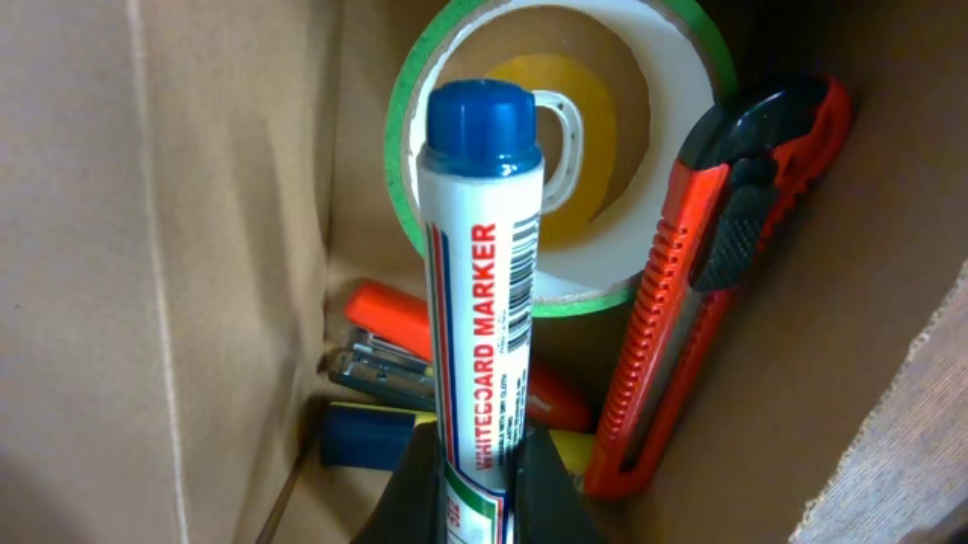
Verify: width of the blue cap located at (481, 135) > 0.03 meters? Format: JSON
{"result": false}
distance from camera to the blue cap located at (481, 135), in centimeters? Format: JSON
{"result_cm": 6}
